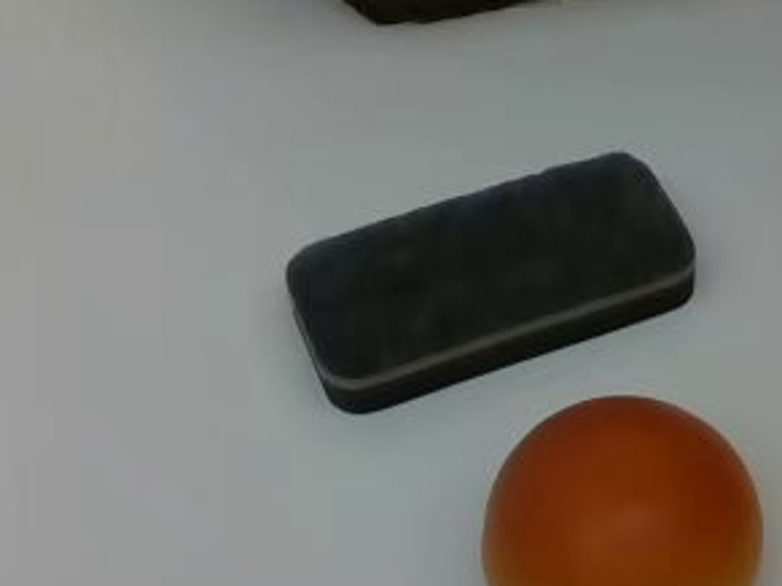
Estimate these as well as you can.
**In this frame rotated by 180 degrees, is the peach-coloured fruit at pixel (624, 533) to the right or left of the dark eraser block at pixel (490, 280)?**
Left

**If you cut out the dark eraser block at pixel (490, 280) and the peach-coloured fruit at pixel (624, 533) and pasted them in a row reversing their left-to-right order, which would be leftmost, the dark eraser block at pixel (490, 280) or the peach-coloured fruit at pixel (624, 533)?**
The peach-coloured fruit

